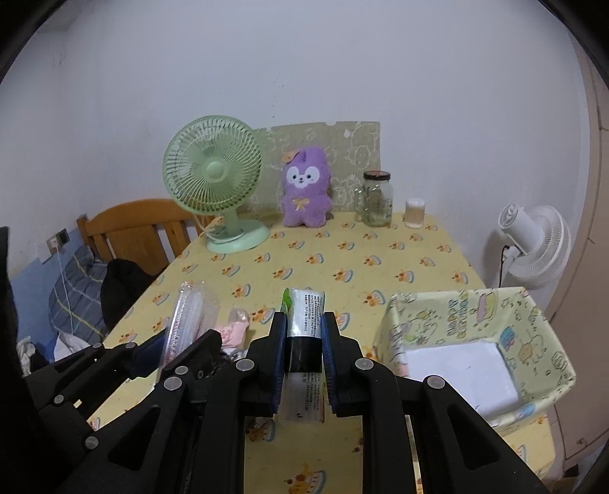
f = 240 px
### If the camera's far clipping plane were pulled steadily inward, which of the green fan at (212, 163) or the purple plush at (307, 175) would get clipped first?
(1) the green fan
(2) the purple plush
2

### Poking the green fan at (212, 163) so it moves toward the image's vertical centre line: right or left side?
(1) right
(2) left
2

### Consider two statements: the purple plush at (307, 175) is to the right of the green fan at (212, 163), and the purple plush at (307, 175) is to the left of the green fan at (212, 163). Which statement holds, the first claim or the second claim?
(1) the second claim
(2) the first claim
2

### If the purple plush at (307, 175) and the green fan at (212, 163) were towed in a line straight toward the camera, would the purple plush at (307, 175) be in front?
(1) no
(2) yes
1

